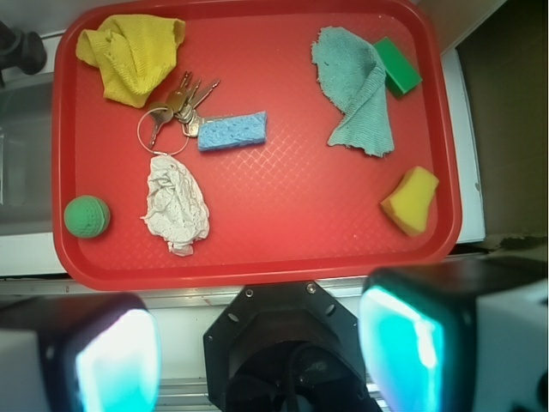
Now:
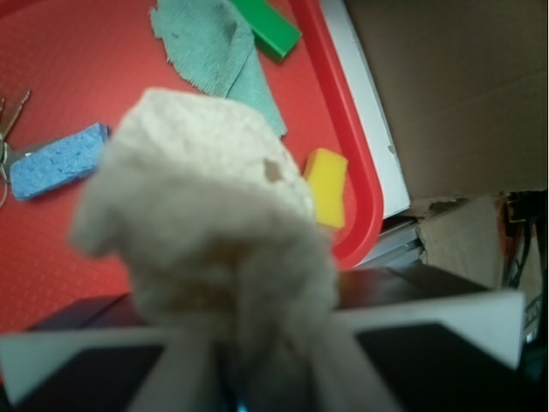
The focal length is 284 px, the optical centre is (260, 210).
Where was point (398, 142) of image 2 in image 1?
[484, 182]
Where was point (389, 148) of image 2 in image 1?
[476, 185]
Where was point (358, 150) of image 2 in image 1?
[449, 177]
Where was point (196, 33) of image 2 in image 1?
[342, 65]
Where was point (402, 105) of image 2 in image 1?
[494, 150]
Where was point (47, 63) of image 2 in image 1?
[235, 63]
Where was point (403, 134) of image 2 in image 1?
[490, 175]
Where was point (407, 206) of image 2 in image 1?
[482, 238]
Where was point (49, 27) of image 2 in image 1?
[241, 39]
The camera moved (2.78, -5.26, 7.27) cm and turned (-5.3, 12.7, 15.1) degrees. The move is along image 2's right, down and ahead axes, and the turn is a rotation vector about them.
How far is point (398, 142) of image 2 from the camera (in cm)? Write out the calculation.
Match in image 1: (484, 182)
Lens distortion: too large to triangulate
Depth by eye ≈ 27.6 cm
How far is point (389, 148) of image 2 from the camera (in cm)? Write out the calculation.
Match in image 1: (476, 185)
Lens distortion: too large to triangulate
Depth by eye ≈ 28.0 cm
